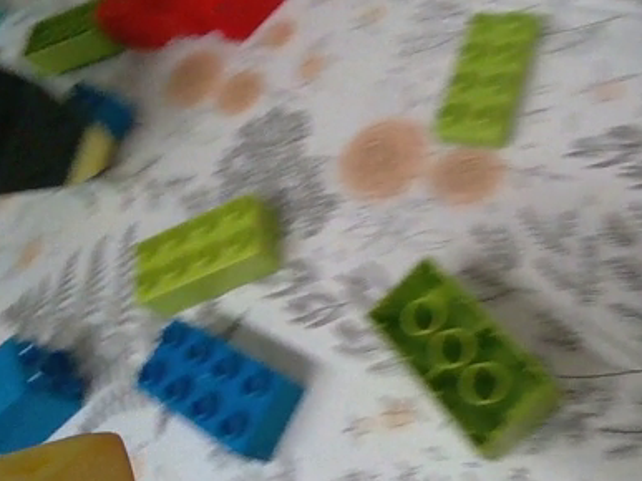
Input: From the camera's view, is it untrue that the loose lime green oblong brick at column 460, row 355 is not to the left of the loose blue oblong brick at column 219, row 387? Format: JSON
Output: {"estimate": "no"}
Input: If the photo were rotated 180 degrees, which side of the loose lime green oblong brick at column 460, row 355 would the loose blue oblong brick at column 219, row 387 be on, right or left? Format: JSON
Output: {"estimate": "right"}
